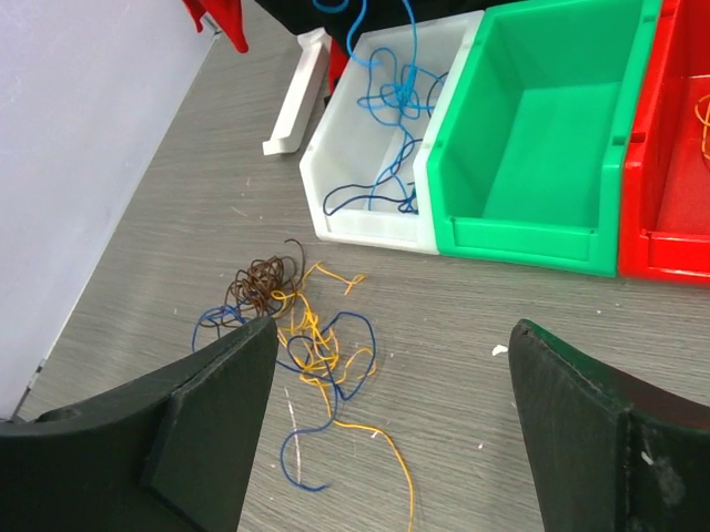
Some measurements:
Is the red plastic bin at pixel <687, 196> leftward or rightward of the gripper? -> With the gripper as reference, the red plastic bin at pixel <687, 196> sits to the right.
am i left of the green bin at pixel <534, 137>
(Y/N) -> Y.
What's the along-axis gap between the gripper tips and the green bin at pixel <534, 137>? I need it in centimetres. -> Only counting the approach direction, the green bin at pixel <534, 137> is forward of the fingertip plane by 24.2 cm.
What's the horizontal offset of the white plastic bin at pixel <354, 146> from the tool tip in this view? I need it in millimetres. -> The left-right offset of the white plastic bin at pixel <354, 146> with respect to the end effector is 35 mm to the left.
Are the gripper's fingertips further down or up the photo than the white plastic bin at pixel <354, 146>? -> The gripper's fingertips are further down in the photo.
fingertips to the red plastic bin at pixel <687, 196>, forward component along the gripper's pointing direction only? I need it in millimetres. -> The forward offset of the red plastic bin at pixel <687, 196> from the gripper's fingertips along the gripper's axis is 146 mm.
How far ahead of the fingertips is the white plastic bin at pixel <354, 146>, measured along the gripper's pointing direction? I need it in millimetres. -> The forward offset of the white plastic bin at pixel <354, 146> from the gripper's fingertips along the gripper's axis is 272 mm.
